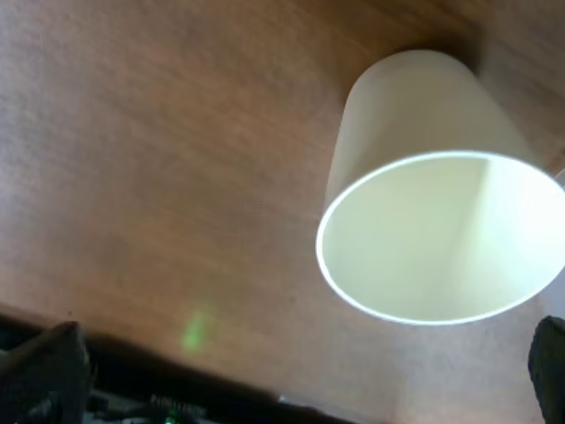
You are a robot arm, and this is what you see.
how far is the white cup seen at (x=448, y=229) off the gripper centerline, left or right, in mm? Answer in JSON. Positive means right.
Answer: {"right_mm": 55}
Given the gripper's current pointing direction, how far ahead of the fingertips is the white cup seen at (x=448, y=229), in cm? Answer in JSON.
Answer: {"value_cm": 9.2}
